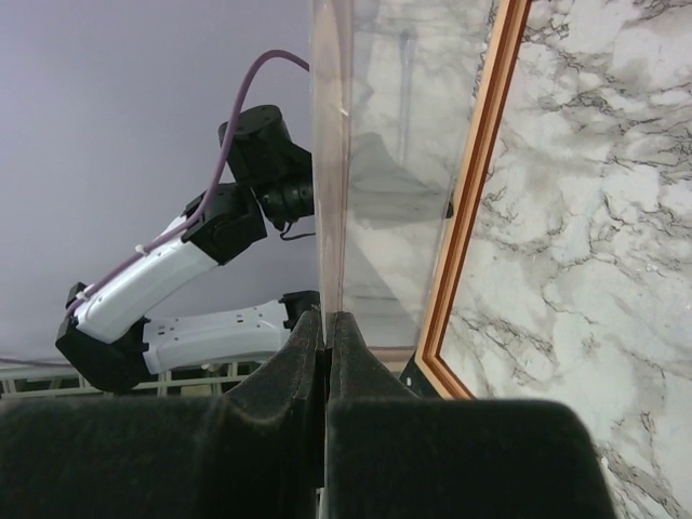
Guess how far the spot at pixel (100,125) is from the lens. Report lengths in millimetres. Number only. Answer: 683
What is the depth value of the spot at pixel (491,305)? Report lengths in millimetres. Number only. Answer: 426
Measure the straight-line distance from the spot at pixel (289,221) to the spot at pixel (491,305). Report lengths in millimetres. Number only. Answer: 237
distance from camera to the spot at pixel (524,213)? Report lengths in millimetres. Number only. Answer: 383
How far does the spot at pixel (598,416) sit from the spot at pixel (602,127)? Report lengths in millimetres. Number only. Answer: 216
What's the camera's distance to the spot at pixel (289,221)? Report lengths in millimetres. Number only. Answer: 485
